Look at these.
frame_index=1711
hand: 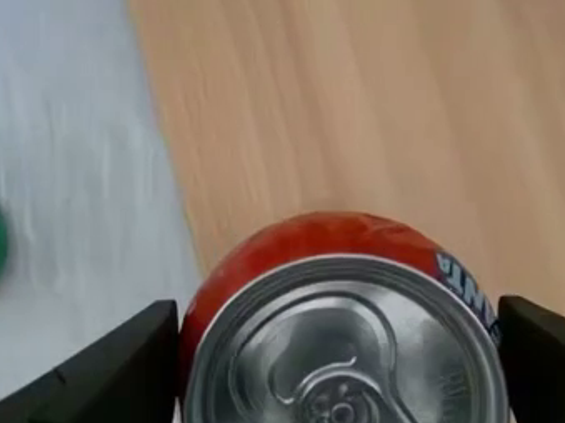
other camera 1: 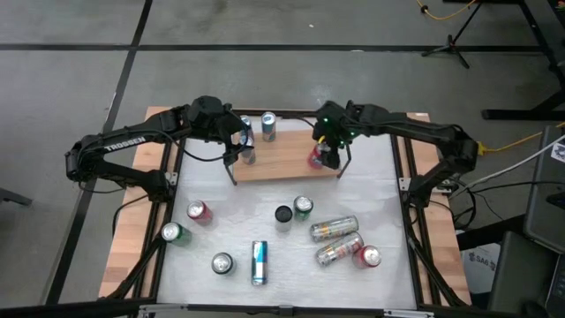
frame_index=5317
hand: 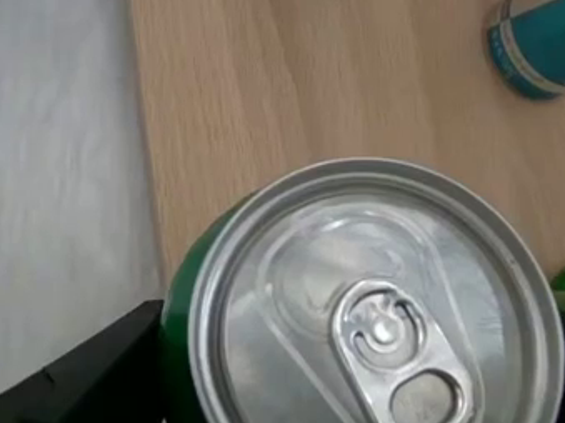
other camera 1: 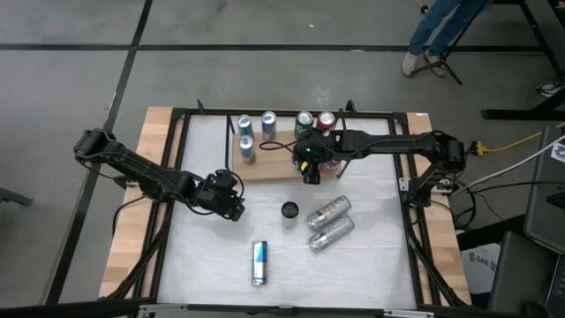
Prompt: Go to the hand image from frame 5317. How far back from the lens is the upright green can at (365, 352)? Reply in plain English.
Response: It's 0.076 m away.

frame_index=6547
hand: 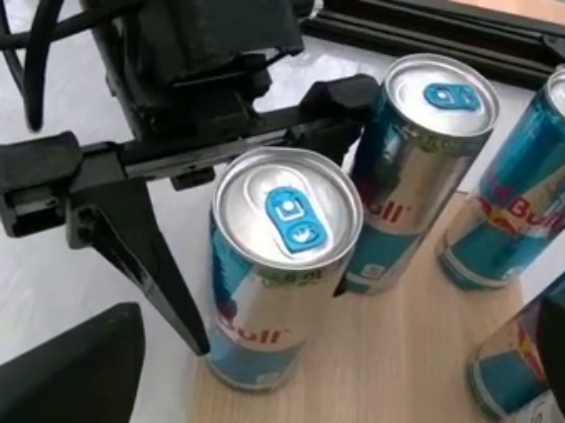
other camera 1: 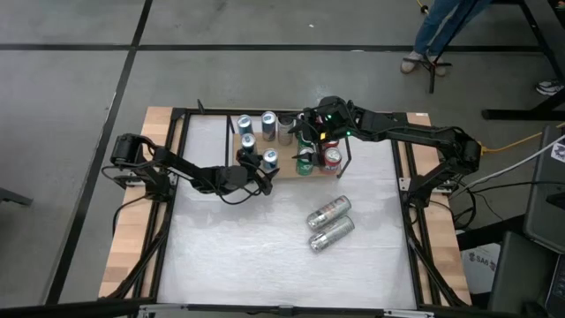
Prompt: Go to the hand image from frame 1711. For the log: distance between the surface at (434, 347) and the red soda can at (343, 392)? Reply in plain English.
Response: Around 0.017 m.

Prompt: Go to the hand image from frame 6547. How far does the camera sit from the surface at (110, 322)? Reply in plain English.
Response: 0.095 m, roughly.

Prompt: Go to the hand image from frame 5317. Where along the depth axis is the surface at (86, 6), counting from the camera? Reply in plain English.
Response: About 0.248 m from the camera.

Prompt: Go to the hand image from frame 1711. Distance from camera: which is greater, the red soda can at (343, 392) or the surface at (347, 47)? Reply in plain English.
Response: The surface at (347, 47) lies farther out.

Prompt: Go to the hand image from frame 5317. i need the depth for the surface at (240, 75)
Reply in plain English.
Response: I'd say 0.211 m.

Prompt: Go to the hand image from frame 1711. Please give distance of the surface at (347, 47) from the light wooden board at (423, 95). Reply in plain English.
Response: About 0.040 m.

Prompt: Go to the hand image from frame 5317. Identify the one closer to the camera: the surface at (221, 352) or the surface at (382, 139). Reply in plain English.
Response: The surface at (221, 352) is nearer the lens.

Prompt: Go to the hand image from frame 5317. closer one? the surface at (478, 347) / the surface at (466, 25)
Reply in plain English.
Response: The surface at (478, 347) is the nearer one.

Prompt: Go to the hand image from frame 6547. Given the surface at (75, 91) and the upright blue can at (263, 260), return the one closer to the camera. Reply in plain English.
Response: The closer one is the upright blue can at (263, 260).

